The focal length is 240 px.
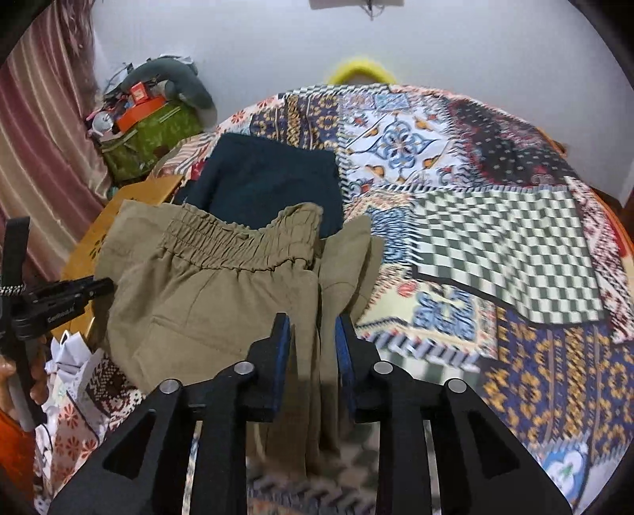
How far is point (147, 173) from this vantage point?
116.0 centimetres

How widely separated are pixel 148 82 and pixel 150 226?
1309mm

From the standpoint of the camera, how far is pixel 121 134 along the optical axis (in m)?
0.902

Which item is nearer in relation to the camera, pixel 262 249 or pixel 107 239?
pixel 262 249

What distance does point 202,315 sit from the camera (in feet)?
0.555

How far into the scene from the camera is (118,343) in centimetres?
17.9

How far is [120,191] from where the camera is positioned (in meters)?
0.611

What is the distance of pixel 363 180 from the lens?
1.154 ft

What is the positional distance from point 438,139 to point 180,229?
1.255ft

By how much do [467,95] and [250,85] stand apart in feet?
3.740

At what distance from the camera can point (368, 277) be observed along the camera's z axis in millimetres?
170

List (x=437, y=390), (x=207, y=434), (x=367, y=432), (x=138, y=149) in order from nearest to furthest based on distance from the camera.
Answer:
(x=207, y=434) < (x=437, y=390) < (x=367, y=432) < (x=138, y=149)

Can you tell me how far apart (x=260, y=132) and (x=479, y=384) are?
18.80 inches

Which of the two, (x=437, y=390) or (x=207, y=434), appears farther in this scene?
(x=437, y=390)

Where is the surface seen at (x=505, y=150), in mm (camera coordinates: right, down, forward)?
(304, -175, 259)

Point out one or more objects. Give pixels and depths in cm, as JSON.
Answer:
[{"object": "navy garment", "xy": [270, 178], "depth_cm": 28.8}, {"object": "pants", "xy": [206, 285], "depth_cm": 18.5}, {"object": "quilt", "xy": [495, 238], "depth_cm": 21.7}]

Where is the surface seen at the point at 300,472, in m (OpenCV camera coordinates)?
(-0.005, 0.105, 0.090)

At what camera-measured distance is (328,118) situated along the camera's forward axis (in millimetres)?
394
